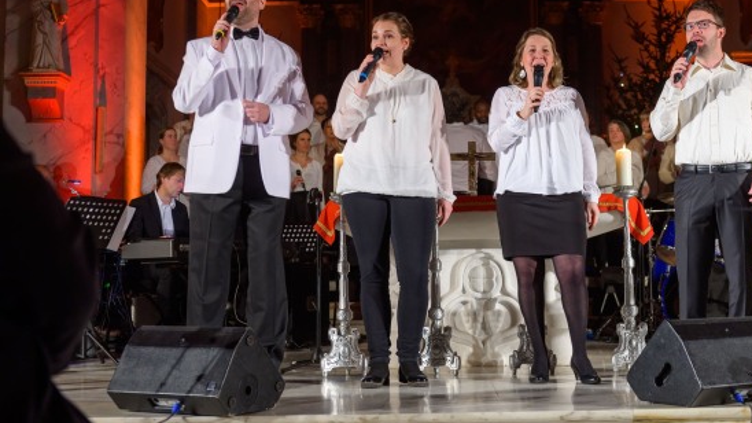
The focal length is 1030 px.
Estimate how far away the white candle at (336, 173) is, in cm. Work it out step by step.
Edges: (339, 152), (335, 192)
True span ≈ 20.9 cm
Apparent span = sqrt((339 - 335)^2 + (192 - 152)^2) = 40 px
Depth = focal length * true span / apparent span = 1030 * 20.9 / 40 = 538.2 cm
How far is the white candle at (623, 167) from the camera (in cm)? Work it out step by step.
Edges: (623, 146), (626, 187)
True span ≈ 21.9 cm
Apparent span = sqrt((626 - 623)^2 + (187 - 146)^2) = 41 px
Depth = focal length * true span / apparent span = 1030 * 21.9 / 41 = 550.2 cm
